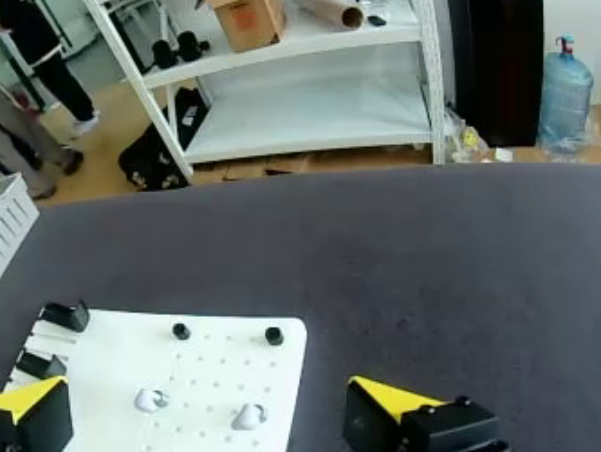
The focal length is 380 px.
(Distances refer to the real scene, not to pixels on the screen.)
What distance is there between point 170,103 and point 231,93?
432mm

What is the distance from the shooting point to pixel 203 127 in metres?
1.81

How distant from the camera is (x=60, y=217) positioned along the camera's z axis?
491 mm

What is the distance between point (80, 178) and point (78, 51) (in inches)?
89.96

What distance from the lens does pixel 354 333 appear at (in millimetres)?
278

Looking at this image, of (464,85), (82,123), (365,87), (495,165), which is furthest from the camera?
(82,123)

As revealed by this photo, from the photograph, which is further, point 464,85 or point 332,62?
point 332,62

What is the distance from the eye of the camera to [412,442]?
70 millimetres

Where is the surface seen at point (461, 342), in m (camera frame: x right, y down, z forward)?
(0.121, 0.081, 0.253)

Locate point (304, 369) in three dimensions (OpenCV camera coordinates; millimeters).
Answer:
(5, 104, 266)

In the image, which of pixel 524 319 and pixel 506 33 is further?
pixel 506 33

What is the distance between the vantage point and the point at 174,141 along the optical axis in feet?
5.27

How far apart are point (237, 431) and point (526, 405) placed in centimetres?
20.5

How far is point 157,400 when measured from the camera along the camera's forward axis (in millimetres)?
246

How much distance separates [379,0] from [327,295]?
1365 mm

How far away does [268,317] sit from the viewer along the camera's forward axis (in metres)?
0.30

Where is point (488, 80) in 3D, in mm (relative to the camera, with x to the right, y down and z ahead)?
(747, -555, 1274)

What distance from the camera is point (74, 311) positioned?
301 mm

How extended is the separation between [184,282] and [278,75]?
172.0cm

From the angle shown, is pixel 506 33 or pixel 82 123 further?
pixel 82 123

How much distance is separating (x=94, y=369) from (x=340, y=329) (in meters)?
0.22

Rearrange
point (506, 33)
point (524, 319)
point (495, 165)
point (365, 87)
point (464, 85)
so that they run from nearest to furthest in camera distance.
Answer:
point (524, 319) → point (495, 165) → point (506, 33) → point (464, 85) → point (365, 87)

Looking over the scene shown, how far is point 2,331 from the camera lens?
1.151 feet
